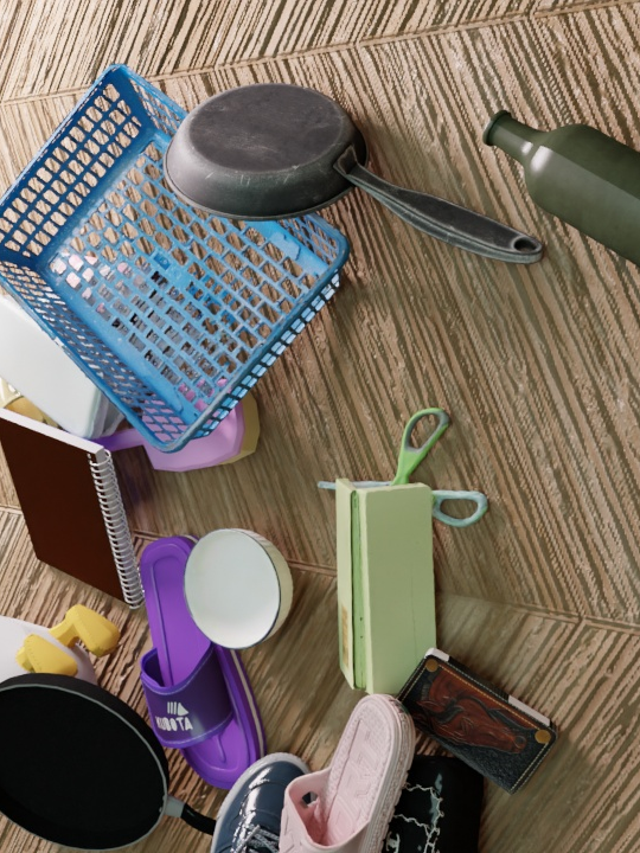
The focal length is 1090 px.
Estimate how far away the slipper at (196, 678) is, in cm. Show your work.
Edges: (148, 545), (228, 790)
True size across the line of sight ≈ 26.6 cm
Size in pixels = √((228 − 148)² + (790 − 545)²) = 258 px
Distance from the camera = focal length × true size / size in pixels = 1090 × 26.6 / 258 = 112.4 cm
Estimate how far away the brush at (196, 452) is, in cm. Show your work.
Edges: (99, 443), (256, 402)
True size across the line of sight ≈ 17.1 cm
Size in pixels = √((256 − 99)² + (443 − 402)²) = 162 px
Distance from the camera = focal length × true size / size in pixels = 1090 × 17.1 / 162 = 115.1 cm
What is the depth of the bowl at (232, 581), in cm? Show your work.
Edges: (238, 528), (238, 649)
True size across the line of sight ≈ 12.0 cm
Size in pixels = 649 − 528 = 121 px
Distance from the camera = focal length × true size / size in pixels = 1090 × 12.0 / 121 = 108.1 cm
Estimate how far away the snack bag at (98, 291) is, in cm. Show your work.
Edges: (50, 271), (159, 285)
True size across the line of sight ≈ 12.3 cm
Size in pixels = √((159 − 50)² + (285 − 271)²) = 110 px
Distance from the camera = focal length × true size / size in pixels = 1090 × 12.3 / 110 = 121.9 cm
